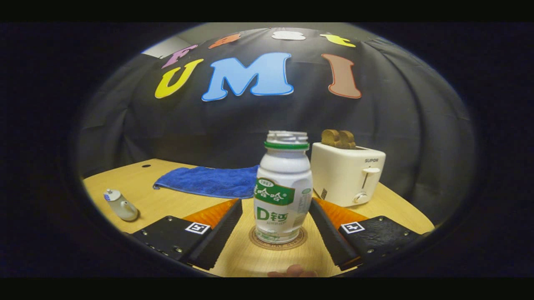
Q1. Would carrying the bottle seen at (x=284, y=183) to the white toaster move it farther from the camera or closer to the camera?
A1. Farther.

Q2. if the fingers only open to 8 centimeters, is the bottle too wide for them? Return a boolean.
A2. False

